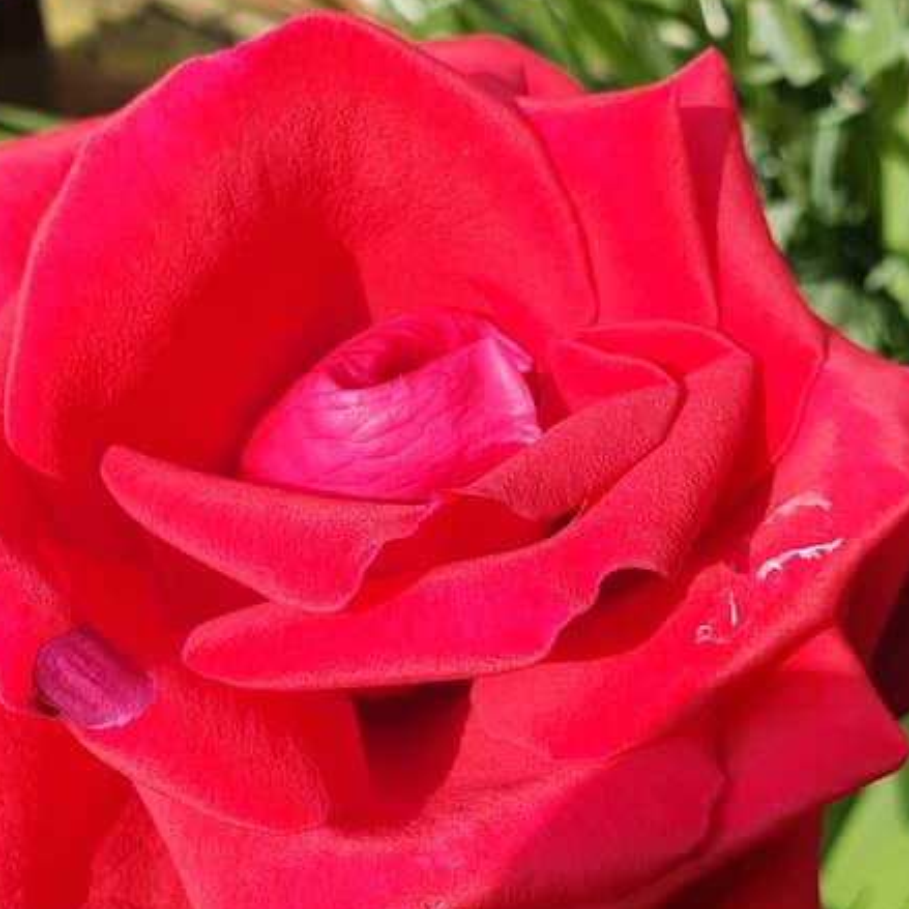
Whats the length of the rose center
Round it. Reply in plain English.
Roughly 0.03 m.
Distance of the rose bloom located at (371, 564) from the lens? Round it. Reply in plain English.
Somewhere near 0.20 m.
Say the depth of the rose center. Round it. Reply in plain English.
Around 0.22 m.
